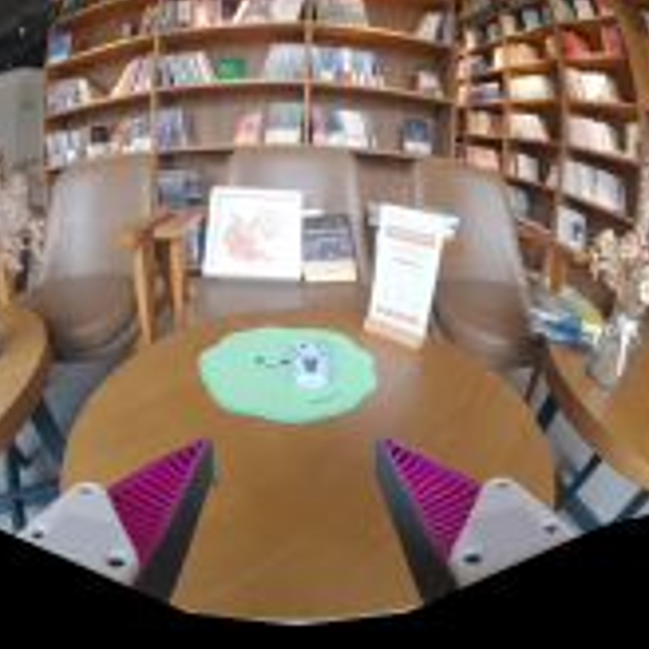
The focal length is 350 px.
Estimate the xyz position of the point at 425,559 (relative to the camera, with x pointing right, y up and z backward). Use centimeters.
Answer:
(3.1, -6.8, -8.0)

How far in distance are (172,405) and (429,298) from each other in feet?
1.33

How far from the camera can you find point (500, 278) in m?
1.22

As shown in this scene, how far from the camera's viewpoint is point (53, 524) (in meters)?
0.06

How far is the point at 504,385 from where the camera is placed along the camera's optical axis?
0.48 meters

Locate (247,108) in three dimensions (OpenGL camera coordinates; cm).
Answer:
(-46.1, 135.1, -183.1)

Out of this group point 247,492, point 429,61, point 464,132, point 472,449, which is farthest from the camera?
point 464,132

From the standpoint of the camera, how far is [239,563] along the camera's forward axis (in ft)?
0.78

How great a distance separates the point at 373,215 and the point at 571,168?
2.21 m

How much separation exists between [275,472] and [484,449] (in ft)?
0.82

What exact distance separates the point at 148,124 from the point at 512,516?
7.321ft

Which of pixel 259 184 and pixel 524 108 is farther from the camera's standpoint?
pixel 524 108

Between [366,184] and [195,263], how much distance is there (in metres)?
1.23

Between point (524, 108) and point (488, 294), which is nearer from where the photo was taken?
point (488, 294)

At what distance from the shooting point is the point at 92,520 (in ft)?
0.24

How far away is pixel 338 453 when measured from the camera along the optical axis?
1.199ft

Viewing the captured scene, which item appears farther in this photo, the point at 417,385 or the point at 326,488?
the point at 417,385

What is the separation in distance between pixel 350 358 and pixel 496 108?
3.57 metres

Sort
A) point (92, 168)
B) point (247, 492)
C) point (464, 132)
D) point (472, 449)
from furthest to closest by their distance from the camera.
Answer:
point (464, 132)
point (92, 168)
point (472, 449)
point (247, 492)

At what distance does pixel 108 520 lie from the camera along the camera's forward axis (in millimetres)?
74

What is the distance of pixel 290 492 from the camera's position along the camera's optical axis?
31.5cm

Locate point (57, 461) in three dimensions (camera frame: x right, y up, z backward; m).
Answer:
(-0.612, -0.331, -0.576)

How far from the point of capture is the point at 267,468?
1.107 ft
